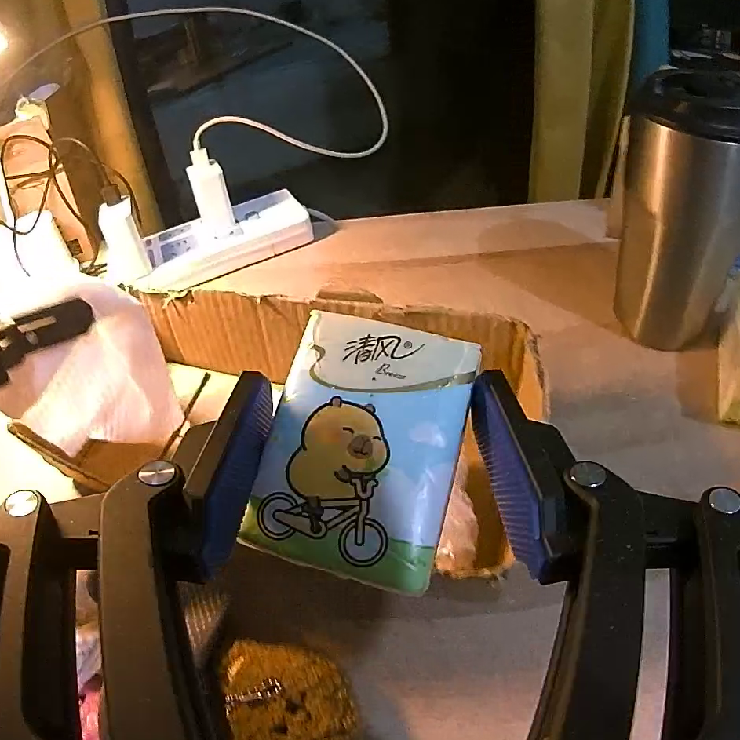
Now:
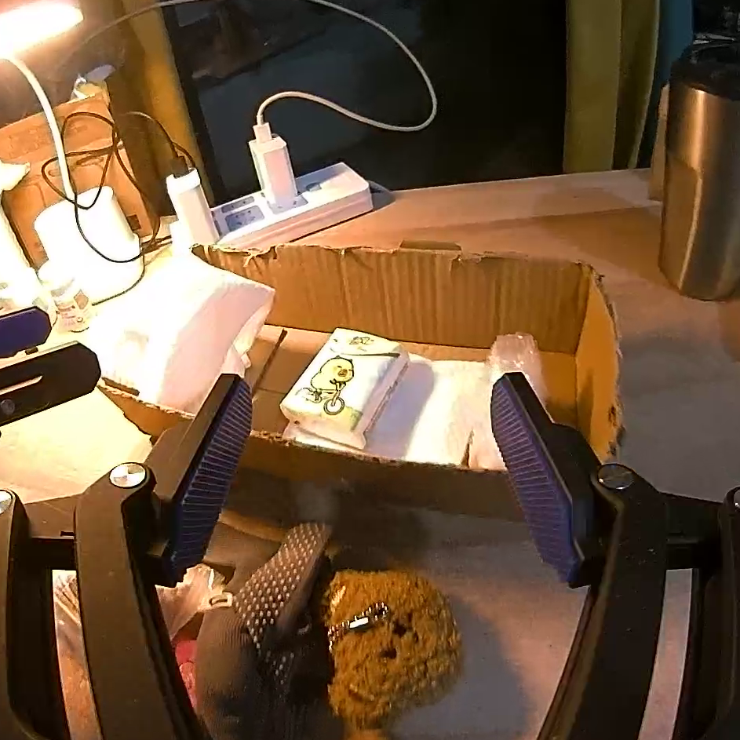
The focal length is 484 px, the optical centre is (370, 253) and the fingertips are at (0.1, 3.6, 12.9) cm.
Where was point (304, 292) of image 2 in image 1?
[223, 336]
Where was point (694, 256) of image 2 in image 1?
[651, 303]
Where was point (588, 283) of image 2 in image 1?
[523, 343]
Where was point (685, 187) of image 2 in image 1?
[643, 230]
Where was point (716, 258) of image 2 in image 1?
[677, 304]
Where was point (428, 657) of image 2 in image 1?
[320, 736]
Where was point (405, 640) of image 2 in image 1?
[297, 719]
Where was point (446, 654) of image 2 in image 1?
[340, 735]
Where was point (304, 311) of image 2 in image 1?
[225, 355]
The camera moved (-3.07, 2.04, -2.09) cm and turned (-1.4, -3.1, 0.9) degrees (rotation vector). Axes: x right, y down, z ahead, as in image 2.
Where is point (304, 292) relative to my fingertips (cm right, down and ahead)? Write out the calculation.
In image 1: (223, 336)
Lens distortion: too large to triangulate
Depth by eye ≈ 30.9 cm
Right of the camera = (x − centre x) × depth ÷ focal length = (304 − 370) × 30.9 ÷ 484 = -4.2 cm
Down from the camera = (y − centre y) × depth ÷ focal length = (292 − 253) × 30.9 ÷ 484 = 2.5 cm
Offset = (right, down, depth) − fingertips = (-4.2, 2.5, 30.9) − (0.1, 3.6, 12.9) = (-4.3, -1.1, 18.0) cm
Between the fingers? no
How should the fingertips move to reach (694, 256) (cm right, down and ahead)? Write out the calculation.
In image 1: (651, 303)
Lens distortion: too large to triangulate
Depth by eye ≈ 27.4 cm
Right of the camera ≈ 21.8 cm
Down from the camera ≈ 0.2 cm
Offset = (right, down, depth) − fingertips = (21.8, 0.2, 27.4) − (0.1, 3.6, 12.9) = (21.7, -3.4, 14.5) cm
Between the fingers? no
